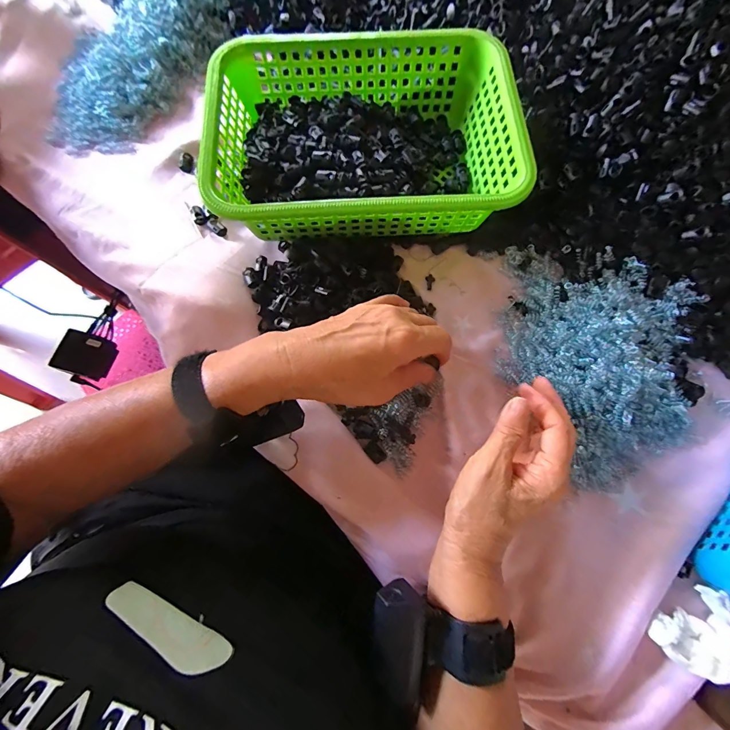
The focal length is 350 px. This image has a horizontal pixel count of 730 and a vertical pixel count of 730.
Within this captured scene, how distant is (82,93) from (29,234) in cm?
27.6

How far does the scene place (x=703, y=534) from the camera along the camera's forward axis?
29.9cm

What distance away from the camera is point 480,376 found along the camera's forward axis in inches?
13.75

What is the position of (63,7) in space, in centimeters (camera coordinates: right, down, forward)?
(-41.8, -49.7, 48.7)

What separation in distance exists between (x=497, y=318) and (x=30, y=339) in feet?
4.259

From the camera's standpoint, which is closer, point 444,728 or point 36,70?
point 444,728

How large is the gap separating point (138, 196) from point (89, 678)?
0.432 m

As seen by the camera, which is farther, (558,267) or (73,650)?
(558,267)

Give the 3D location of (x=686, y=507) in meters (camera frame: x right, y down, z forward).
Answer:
(0.283, 0.125, 0.308)

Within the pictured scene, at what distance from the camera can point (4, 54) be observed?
1.500 feet

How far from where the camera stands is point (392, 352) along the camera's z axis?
9.67 inches

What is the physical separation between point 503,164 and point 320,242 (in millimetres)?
196

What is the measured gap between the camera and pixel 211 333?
340 millimetres

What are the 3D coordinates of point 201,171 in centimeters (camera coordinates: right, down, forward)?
(-14.3, -17.0, 30.7)

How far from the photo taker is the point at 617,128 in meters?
0.341

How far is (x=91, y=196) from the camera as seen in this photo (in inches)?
15.75

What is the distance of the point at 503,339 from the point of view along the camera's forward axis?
35.7 centimetres

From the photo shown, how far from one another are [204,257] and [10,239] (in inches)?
17.55

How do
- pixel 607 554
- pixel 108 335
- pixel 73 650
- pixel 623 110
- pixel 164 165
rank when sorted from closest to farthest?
pixel 73 650 → pixel 607 554 → pixel 623 110 → pixel 164 165 → pixel 108 335

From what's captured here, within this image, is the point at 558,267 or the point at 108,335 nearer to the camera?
the point at 558,267

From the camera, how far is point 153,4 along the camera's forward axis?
1.426ft

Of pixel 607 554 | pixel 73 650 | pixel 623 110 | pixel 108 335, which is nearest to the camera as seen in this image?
pixel 73 650

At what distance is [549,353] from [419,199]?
0.191 metres
